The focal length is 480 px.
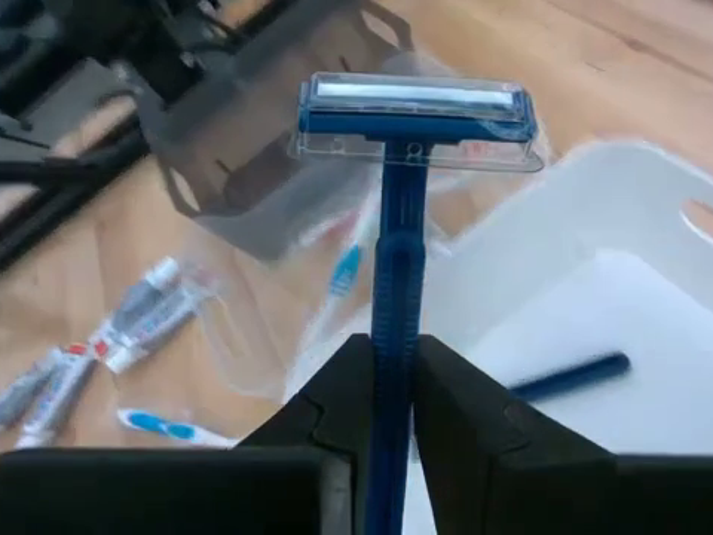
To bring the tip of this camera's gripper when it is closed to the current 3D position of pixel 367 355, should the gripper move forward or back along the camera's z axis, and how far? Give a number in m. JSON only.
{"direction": "back", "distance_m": 0.019}

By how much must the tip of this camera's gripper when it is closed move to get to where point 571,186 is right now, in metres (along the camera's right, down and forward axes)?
(0.082, -0.054, 0.097)

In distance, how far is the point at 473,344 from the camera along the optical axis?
255mm

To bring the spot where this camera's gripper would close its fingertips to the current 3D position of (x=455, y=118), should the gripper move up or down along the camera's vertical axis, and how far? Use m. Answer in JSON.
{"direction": "up", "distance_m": 0.045}

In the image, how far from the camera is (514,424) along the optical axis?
6.4 centimetres

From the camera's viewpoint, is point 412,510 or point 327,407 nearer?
point 327,407

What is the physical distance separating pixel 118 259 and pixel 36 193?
179 millimetres

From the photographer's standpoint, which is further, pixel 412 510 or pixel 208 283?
pixel 208 283

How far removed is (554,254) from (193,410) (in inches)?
9.80

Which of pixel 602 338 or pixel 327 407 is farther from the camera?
pixel 602 338

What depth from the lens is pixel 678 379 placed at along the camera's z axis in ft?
0.69

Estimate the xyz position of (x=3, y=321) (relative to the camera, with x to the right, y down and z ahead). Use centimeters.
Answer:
(-35.8, 5.5, 48.0)

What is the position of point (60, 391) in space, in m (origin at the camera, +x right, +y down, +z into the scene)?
(-0.230, 0.096, 0.369)

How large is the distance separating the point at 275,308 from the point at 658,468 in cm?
31.2

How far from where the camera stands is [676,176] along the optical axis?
0.19 metres

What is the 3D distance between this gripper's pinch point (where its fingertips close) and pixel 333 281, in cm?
15.6

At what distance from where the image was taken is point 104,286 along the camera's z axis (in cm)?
43.3

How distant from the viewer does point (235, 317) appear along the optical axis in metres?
0.35

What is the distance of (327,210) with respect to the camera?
323 millimetres

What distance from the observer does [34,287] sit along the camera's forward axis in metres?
0.48

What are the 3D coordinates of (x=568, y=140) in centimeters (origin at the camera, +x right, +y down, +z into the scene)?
(13.5, -8.1, 30.4)

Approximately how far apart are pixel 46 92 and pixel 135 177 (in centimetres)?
32.3

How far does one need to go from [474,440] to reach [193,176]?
0.37 meters

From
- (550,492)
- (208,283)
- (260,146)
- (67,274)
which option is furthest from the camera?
(67,274)

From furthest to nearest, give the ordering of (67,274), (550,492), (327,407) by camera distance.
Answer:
(67,274), (327,407), (550,492)

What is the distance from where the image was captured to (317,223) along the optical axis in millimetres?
314

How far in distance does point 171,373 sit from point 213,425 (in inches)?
2.41
